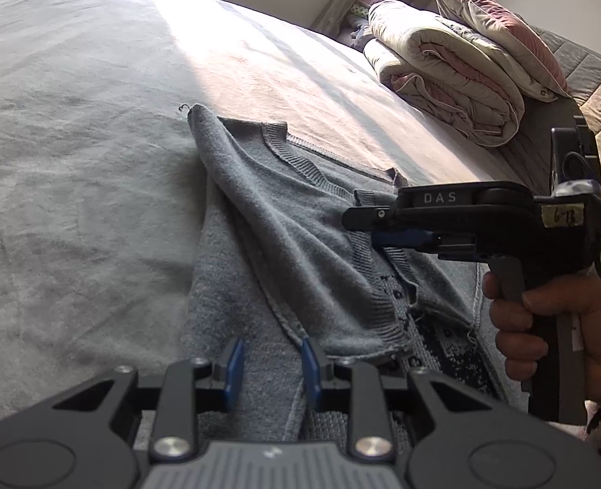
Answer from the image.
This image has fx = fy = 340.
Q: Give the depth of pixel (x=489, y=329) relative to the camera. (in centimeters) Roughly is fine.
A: approx. 27 cm
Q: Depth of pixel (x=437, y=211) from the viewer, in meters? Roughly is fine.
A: approx. 0.19 m
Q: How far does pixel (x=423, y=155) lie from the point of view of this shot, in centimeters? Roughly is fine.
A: approx. 56 cm
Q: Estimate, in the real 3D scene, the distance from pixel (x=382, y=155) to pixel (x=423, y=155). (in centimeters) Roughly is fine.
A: approx. 14 cm
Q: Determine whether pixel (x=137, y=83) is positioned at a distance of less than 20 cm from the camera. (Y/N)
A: N
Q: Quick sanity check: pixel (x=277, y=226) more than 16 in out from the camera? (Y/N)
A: N
